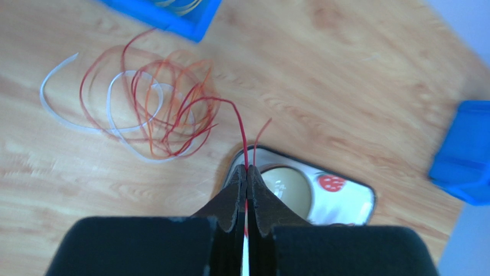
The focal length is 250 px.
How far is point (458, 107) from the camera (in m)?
0.617
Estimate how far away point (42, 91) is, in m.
0.301
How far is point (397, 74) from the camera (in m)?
0.518
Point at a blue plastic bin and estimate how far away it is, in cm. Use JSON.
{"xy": [460, 169], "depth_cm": 55.9}
